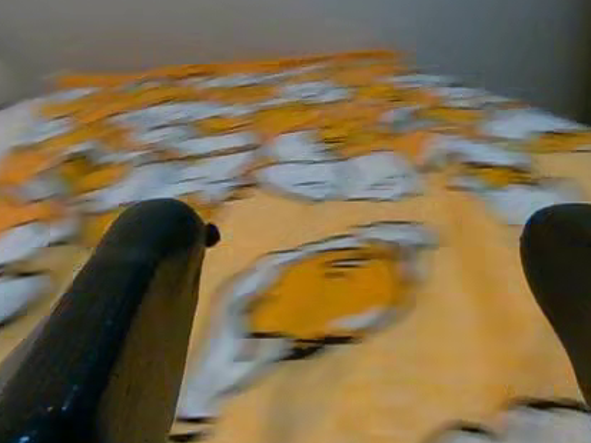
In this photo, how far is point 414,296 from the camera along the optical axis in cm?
41.3

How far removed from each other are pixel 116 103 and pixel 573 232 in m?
1.059

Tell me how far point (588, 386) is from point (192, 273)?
0.065 meters

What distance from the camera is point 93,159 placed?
76.0 cm

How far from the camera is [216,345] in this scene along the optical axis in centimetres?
38.5

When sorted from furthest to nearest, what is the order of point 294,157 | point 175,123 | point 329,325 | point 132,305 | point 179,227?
point 175,123 > point 294,157 > point 329,325 > point 179,227 > point 132,305

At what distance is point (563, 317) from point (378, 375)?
269 millimetres

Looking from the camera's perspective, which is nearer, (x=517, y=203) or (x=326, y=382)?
(x=326, y=382)

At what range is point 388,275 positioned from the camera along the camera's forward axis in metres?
0.440

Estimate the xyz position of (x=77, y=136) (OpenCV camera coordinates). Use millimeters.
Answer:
(-326, -128, 885)

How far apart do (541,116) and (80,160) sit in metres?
0.615

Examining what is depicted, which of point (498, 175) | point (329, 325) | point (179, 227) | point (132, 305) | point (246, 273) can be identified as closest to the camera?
point (132, 305)

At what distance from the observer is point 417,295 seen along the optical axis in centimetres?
41.4

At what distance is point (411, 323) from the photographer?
1.276ft

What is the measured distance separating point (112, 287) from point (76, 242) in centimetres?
47.9

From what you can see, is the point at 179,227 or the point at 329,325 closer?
the point at 179,227

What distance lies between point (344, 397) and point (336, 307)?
82 millimetres

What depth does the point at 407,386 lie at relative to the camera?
342 mm

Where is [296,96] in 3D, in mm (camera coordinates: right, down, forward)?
(2, -218, 1006)

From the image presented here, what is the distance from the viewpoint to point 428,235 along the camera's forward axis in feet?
1.584

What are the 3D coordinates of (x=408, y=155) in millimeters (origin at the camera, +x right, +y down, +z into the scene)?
(130, -76, 666)

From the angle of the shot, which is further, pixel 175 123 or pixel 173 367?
pixel 175 123

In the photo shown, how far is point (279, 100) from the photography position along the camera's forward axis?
996mm
